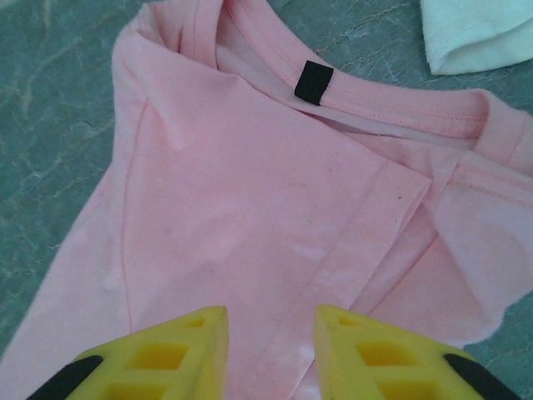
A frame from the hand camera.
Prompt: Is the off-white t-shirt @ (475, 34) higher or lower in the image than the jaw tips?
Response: The off-white t-shirt @ (475, 34) is higher in the image.

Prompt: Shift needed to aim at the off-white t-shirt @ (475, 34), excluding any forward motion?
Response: Aligning the claw with the off-white t-shirt @ (475, 34) in the gripper's frame takes 9.0 centimetres to the right and 7.5 centimetres up.

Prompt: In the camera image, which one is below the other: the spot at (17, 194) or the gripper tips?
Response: The gripper tips appear below the spot at (17, 194) in the camera image.

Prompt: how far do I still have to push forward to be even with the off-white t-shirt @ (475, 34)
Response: In the gripper's forward direction, the gap from the tips to the off-white t-shirt @ (475, 34) measures 8.9 centimetres.

